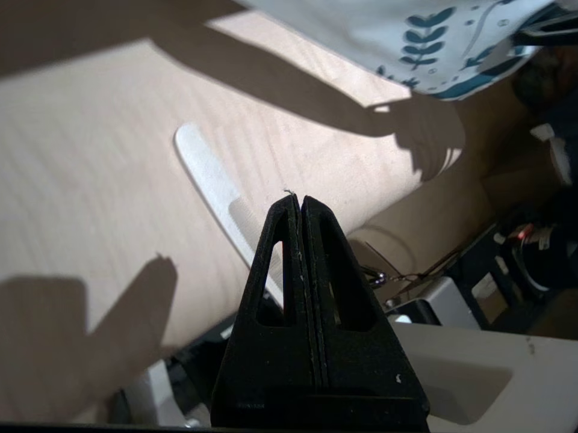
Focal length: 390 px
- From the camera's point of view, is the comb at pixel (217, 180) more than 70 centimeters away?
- nope
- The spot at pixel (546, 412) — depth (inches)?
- 10 inches
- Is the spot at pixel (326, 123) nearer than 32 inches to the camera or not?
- yep
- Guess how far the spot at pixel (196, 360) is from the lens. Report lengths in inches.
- 32 inches
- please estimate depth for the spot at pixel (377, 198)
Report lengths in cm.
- 36 centimeters
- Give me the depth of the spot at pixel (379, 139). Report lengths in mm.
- 369 millimeters
